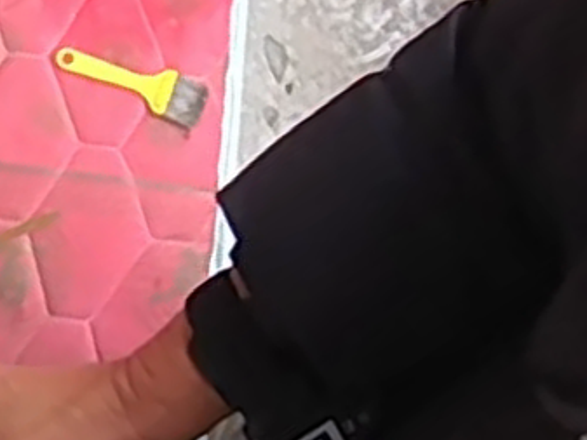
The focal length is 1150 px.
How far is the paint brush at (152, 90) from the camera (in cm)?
100.4
